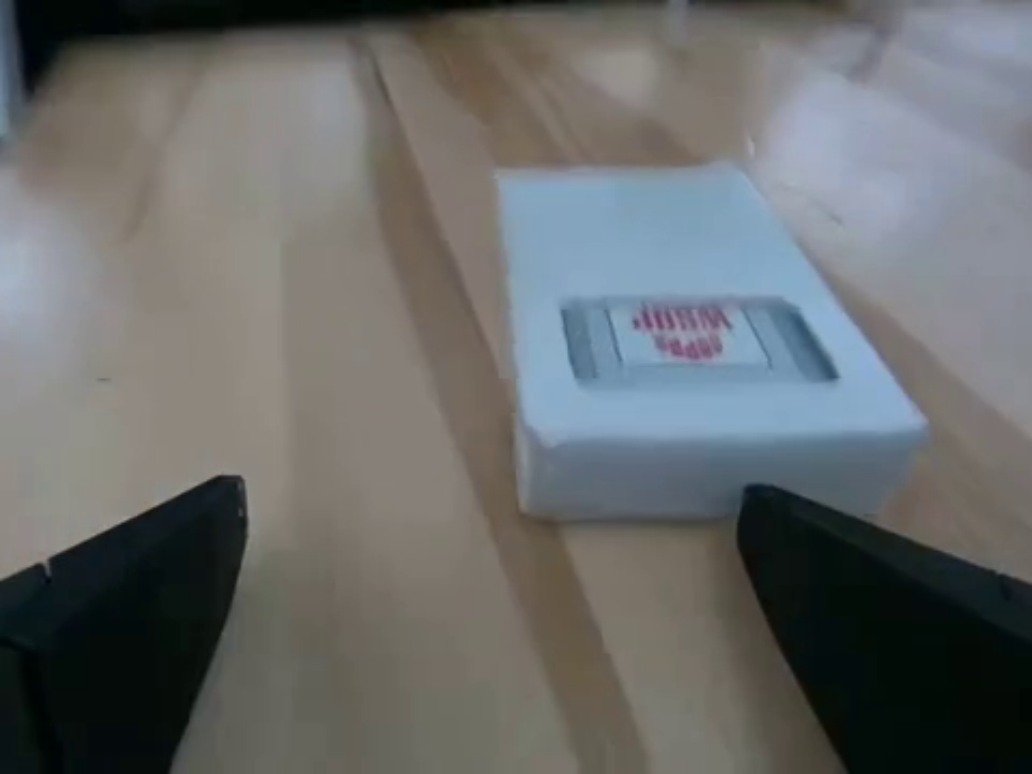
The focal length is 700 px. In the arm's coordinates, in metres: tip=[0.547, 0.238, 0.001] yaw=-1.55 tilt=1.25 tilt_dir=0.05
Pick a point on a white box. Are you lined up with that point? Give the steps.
White box: pixel (667, 426)
Spot straight below the gripper: (498, 547)
Offset right in the image ≈ 0.026 m
Offset up in the image ≈ 0.006 m
Image right, in the arm's axes = (cos(yaw), sin(yaw)) = (cos(-1.55), sin(-1.55)) = (0.021, -1.000)
Image up, in the arm's axes = (-sin(yaw), cos(yaw)) = (1.000, 0.021)
Move = offset right × image right + offset up × image up = 0.026 × (0.021, -1.000) + 0.006 × (1.000, 0.021) = (0.007, -0.026) m
Target = tip + move = (0.547, 0.238) + (0.007, -0.026) = (0.554, 0.212) m
Length of the move = √(0.007² + (-0.026)²) = 0.027 m
Lined up (within 0.02 m)? 0.027 ≥ 0.02, so no
